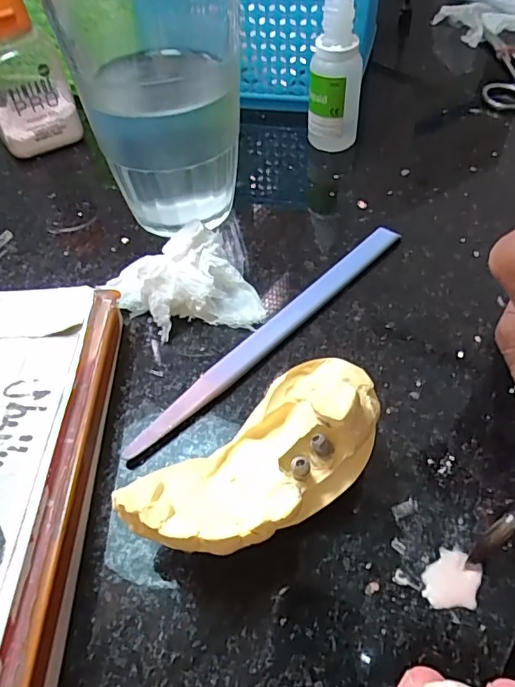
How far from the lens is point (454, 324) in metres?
0.180

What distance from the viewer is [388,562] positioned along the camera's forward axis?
0.423 feet

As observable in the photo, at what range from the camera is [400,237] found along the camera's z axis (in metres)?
0.209

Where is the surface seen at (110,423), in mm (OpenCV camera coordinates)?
(-47, 26, 160)

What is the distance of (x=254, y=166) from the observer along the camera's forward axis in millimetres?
323

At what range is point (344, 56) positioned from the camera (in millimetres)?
226

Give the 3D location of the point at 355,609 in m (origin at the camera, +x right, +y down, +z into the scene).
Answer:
(0.024, 0.065, 0.123)

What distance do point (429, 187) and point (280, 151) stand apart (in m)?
0.111

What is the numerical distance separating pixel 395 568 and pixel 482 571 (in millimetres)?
21

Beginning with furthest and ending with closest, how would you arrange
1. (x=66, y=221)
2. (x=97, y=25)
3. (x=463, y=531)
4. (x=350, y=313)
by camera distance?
(x=97, y=25), (x=66, y=221), (x=350, y=313), (x=463, y=531)

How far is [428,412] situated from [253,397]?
0.182 ft

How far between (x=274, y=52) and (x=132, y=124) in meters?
0.134

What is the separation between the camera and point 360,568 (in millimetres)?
129

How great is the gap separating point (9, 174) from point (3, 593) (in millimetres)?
223

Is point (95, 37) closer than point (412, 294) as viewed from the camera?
No

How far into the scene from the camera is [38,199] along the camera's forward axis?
0.809 ft

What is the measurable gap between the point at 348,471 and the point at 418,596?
0.034 m

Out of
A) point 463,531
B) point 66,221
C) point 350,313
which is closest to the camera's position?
point 463,531

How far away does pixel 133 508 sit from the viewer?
4.53 inches

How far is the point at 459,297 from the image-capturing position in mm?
188

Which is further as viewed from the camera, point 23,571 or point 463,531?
point 463,531

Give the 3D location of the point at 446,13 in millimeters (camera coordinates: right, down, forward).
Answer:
(131, -228, 348)

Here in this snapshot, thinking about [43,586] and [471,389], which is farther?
[471,389]
